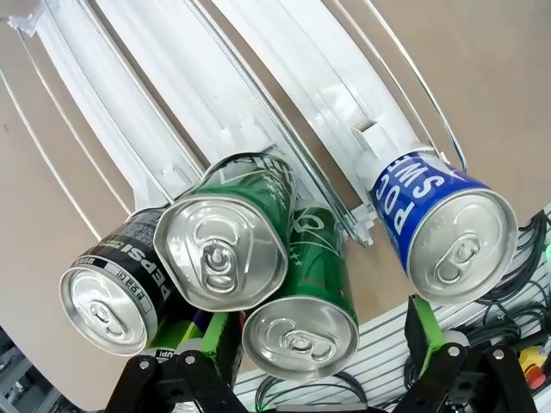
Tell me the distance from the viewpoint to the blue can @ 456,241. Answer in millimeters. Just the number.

104

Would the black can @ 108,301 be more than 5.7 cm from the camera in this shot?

yes

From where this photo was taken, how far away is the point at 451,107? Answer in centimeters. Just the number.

21.4

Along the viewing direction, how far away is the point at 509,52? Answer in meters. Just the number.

0.189

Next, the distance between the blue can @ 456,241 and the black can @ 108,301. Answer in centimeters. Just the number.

15.2

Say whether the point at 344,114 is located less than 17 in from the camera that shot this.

yes

